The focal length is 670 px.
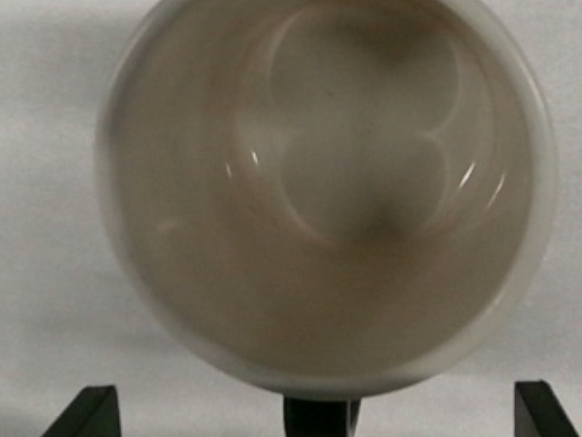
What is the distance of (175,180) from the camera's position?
173 millimetres

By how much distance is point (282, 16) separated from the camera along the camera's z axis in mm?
196

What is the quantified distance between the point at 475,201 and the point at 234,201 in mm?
74

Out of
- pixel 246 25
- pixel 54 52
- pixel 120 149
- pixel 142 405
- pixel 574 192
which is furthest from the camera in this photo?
pixel 142 405

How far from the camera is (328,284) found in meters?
0.196

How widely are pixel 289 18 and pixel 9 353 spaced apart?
0.159m

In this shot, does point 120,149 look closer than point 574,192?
Yes

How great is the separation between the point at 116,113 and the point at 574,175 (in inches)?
5.43

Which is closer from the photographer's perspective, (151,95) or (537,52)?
(151,95)

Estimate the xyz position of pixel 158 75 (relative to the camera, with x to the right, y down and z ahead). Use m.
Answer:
(-0.030, -0.033, 0.154)

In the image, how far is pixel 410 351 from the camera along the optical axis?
158 mm

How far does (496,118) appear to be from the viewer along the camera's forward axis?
0.197 metres

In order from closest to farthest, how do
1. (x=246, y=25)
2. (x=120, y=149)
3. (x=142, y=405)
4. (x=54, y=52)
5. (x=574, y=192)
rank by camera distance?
(x=120, y=149), (x=246, y=25), (x=574, y=192), (x=54, y=52), (x=142, y=405)

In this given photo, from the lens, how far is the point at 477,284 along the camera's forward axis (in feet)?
0.579

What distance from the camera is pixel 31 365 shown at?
257mm

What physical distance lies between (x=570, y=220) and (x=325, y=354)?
9.7cm

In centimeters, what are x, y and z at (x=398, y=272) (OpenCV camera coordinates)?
(3.2, 1.6, 20.0)

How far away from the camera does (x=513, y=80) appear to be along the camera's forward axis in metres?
0.195

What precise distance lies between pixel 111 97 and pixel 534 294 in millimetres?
144

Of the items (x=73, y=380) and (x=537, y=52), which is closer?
(x=537, y=52)

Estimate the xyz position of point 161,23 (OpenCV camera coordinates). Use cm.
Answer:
(-2.8, -4.3, 14.5)

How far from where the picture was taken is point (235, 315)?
16.5cm

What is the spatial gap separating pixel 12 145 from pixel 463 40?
0.158 m
